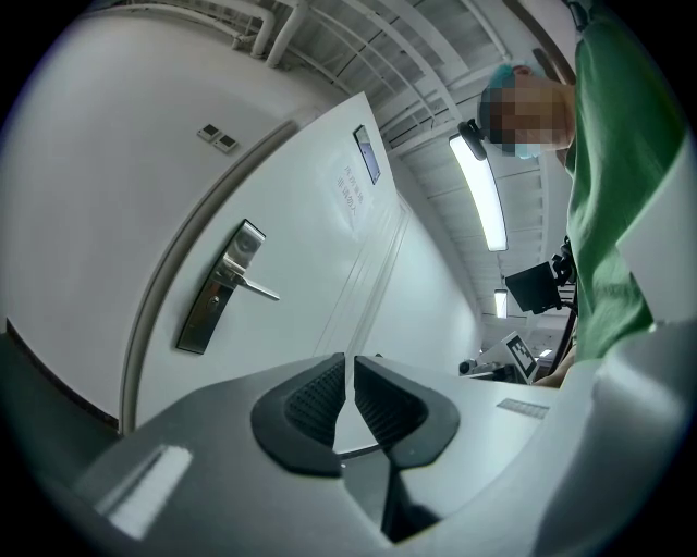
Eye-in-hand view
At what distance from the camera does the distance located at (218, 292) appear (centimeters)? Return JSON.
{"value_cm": 30.9}
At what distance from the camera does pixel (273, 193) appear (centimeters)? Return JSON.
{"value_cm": 38.1}
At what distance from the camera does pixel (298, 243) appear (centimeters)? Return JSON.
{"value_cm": 48.9}
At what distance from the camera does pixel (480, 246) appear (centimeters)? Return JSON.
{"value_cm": 175.2}
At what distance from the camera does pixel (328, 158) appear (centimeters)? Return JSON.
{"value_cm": 49.9}
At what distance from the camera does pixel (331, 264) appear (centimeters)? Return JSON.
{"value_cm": 64.6}
